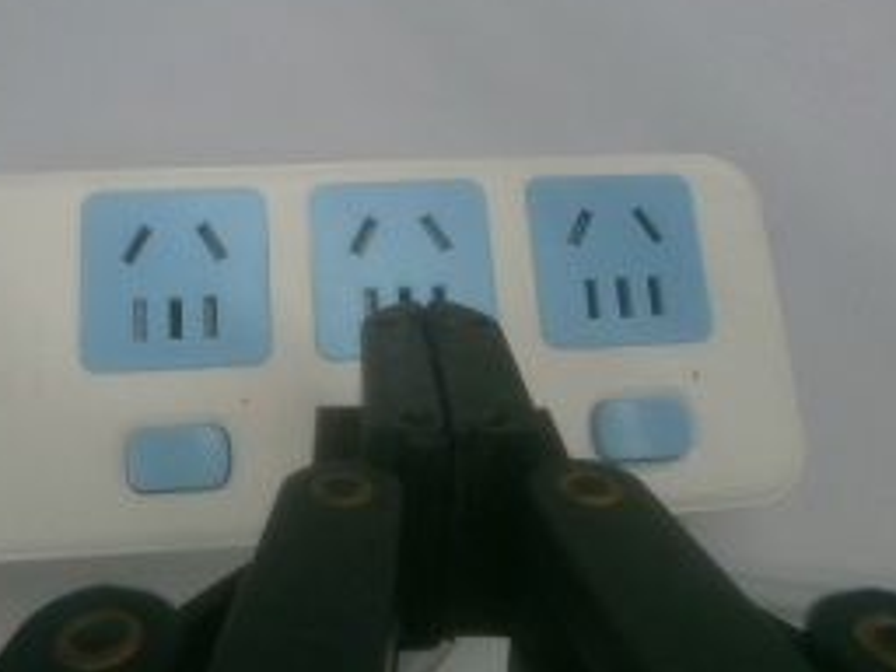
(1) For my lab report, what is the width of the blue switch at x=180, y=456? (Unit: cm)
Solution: 1.1 centimetres
